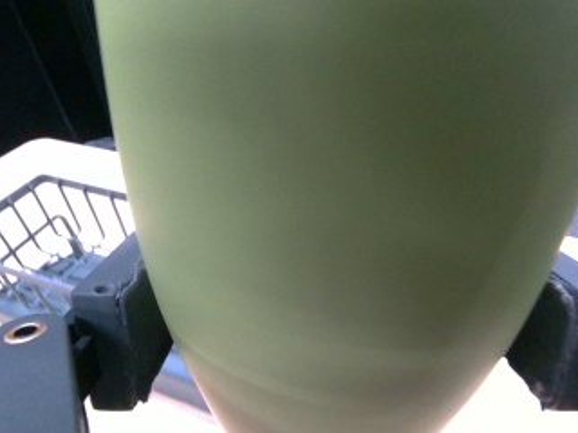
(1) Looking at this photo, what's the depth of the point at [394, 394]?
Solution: 2.5 in
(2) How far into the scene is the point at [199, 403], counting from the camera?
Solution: 10.5 in
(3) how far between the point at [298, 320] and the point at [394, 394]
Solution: 0.9 in
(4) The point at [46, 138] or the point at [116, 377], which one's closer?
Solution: the point at [116, 377]
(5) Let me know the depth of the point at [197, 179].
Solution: 1.8 in
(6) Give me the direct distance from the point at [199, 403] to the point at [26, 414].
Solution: 9.5 in
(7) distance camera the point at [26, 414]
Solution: 1.9 in
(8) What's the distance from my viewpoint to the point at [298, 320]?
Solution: 2.1 in
